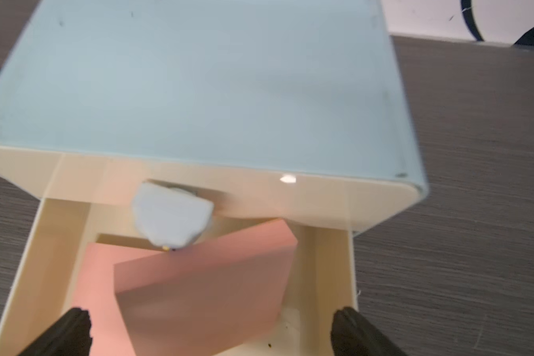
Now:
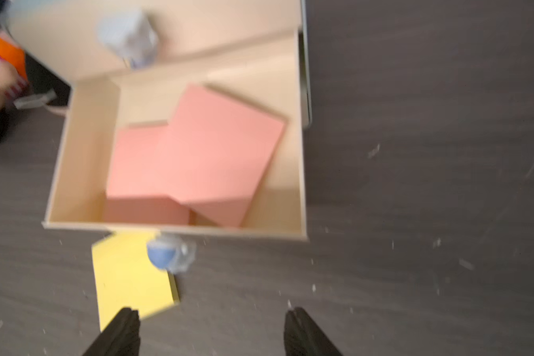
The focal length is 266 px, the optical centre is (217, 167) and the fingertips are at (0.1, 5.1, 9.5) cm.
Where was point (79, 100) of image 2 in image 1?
[45, 218]
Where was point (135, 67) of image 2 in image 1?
[172, 250]
